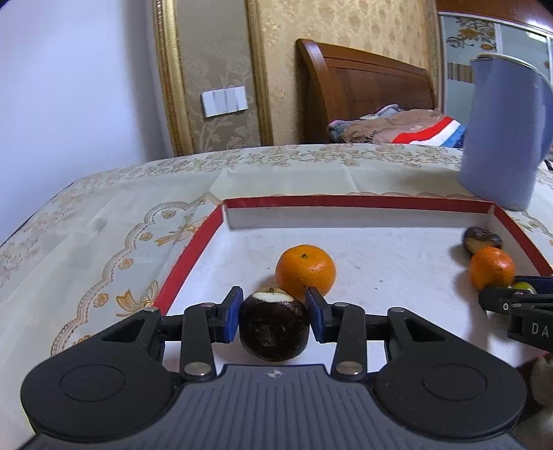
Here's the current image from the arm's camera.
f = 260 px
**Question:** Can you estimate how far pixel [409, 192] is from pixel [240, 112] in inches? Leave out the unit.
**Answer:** 29.0

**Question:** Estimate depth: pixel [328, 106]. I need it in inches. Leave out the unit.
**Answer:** 40.0

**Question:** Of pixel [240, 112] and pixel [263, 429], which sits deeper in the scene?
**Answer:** pixel [240, 112]

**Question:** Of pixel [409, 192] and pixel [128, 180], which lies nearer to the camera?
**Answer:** pixel [409, 192]

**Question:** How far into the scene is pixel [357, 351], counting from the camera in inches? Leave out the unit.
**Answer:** 2.7

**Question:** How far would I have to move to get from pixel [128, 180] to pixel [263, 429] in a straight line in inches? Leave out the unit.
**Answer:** 21.4

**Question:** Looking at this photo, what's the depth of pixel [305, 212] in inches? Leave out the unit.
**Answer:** 10.1

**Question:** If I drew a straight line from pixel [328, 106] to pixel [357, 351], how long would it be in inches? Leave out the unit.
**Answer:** 44.4

